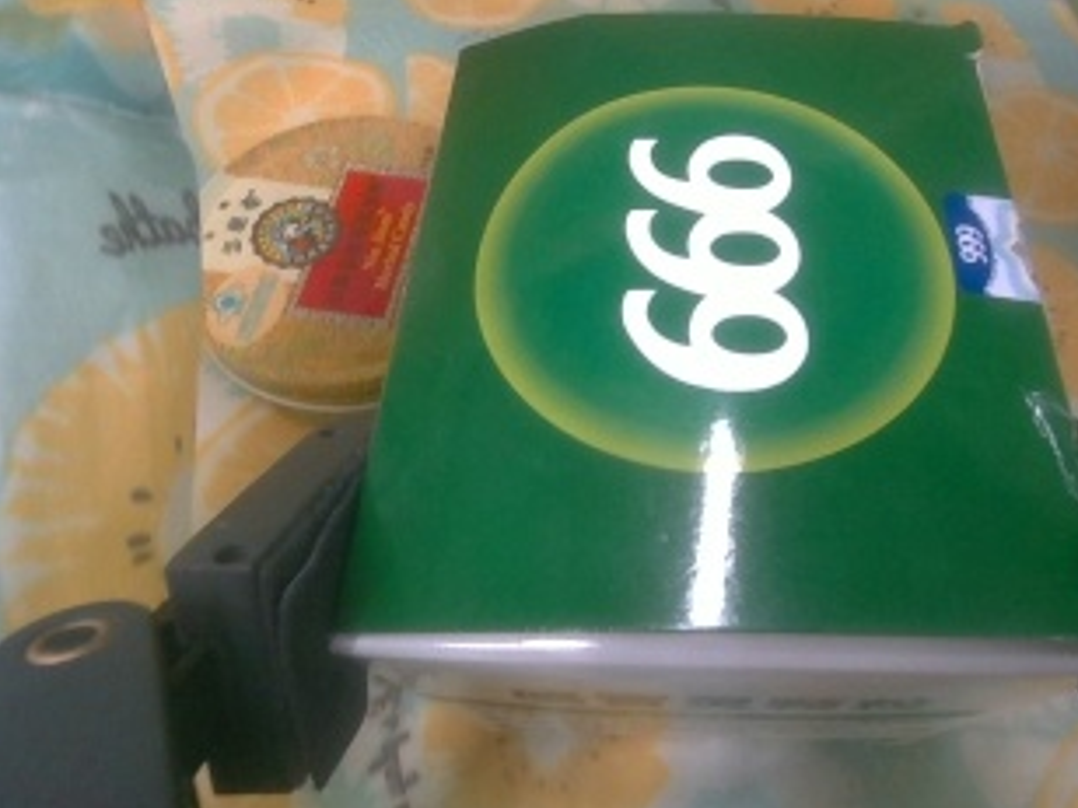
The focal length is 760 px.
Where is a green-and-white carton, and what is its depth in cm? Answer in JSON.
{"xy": [726, 508], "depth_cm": 6.6}
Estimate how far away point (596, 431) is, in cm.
7.0
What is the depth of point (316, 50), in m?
0.204
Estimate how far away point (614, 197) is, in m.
0.081
